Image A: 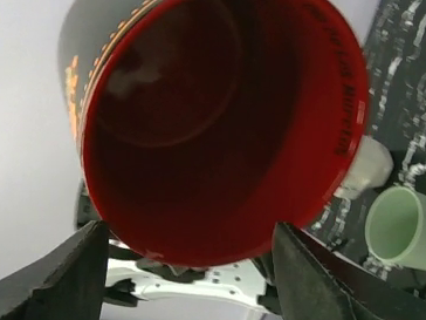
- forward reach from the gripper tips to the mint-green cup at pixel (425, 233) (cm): 14.9
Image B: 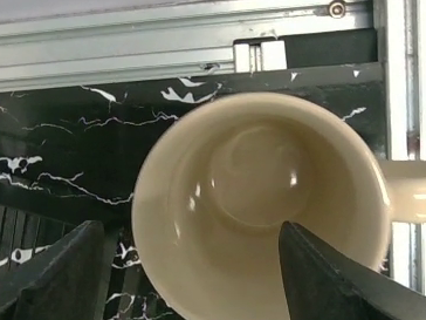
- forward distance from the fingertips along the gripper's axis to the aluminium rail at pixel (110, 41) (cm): 21.3
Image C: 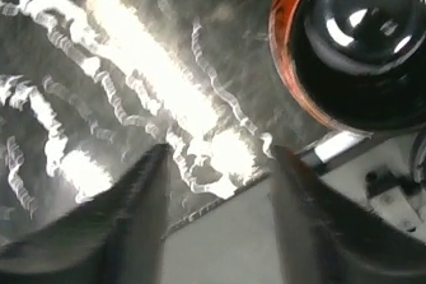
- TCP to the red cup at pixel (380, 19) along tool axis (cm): 8.3
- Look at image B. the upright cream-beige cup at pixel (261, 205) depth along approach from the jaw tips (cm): 9.3
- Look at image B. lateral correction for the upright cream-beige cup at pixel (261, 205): right
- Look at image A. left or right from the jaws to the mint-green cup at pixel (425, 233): right
